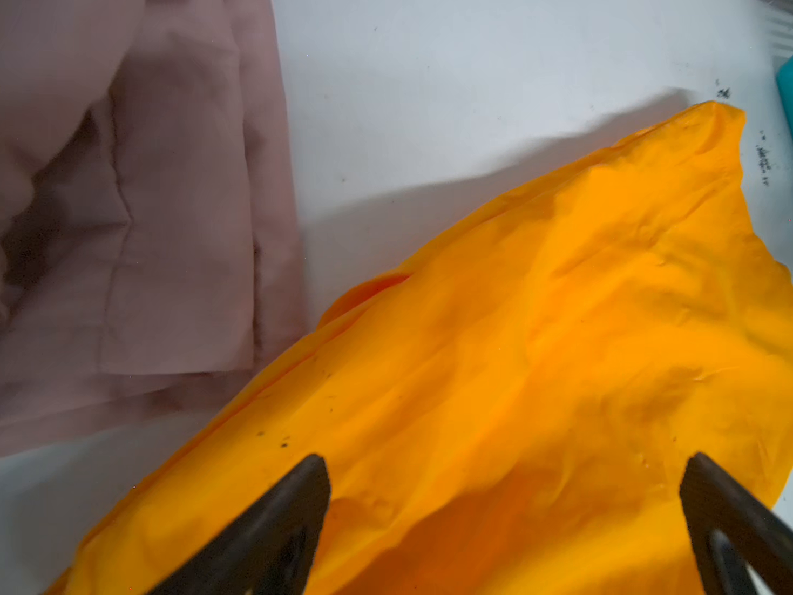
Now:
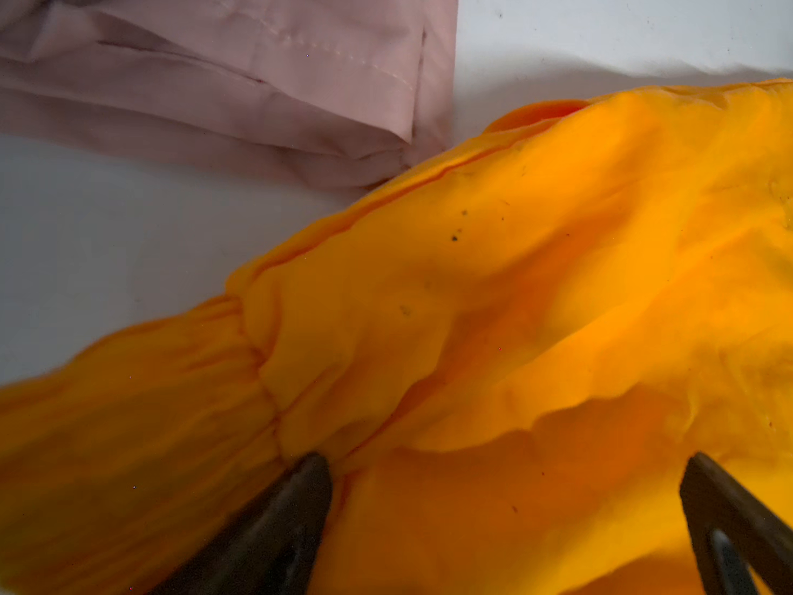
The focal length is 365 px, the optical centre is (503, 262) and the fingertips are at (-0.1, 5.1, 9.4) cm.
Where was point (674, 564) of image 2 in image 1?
out of view
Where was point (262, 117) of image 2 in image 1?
[127, 379]
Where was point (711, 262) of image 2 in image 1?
[583, 325]
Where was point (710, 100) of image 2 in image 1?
[536, 215]
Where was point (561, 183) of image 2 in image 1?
[379, 360]
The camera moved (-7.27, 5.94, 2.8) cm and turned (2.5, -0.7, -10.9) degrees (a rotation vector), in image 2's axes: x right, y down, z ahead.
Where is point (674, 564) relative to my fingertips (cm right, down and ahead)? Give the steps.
In image 1: out of view, so can't triangulate
Estimated depth ≈ 13.9 cm
Right of the camera ≈ 6.5 cm
Down from the camera ≈ 10.8 cm
From the fingertips = (right, down, depth) - fingertips = (6.5, 10.8, 13.9) - (-0.1, 5.1, 9.4) = (6.6, 5.7, 4.5) cm
Between the fingers? no
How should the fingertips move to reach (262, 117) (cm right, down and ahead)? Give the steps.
In image 1: (127, 379)
Lens distortion: small, but non-square pixels can throw off triangulation
Estimated depth ≈ 10.8 cm
Right of the camera ≈ -7.2 cm
Down from the camera ≈ -4.0 cm
From the fingertips = (right, down, depth) - fingertips = (-7.2, -4.0, 10.8) - (-0.1, 5.1, 9.4) = (-7.1, -9.1, 1.4) cm
Between the fingers? no
